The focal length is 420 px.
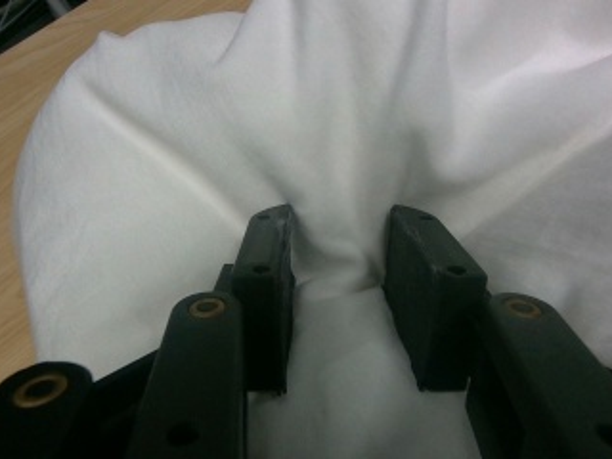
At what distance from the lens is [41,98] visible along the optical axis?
24.0 centimetres

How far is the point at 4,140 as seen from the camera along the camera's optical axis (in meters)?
0.23

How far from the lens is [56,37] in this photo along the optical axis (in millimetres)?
272

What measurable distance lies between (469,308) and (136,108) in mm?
85

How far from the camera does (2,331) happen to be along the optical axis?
167 millimetres

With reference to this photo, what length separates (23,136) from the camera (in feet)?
0.74

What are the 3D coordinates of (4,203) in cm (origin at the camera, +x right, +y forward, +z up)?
(-15.1, 20.4, 1.3)

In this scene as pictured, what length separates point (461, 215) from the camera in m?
0.13

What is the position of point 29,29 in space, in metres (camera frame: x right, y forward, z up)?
(-1.051, 1.544, 0.760)

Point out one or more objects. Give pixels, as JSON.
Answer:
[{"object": "fabric", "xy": [184, 192]}]

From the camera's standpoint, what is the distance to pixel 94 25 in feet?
0.88

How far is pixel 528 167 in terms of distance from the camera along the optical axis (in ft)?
0.40
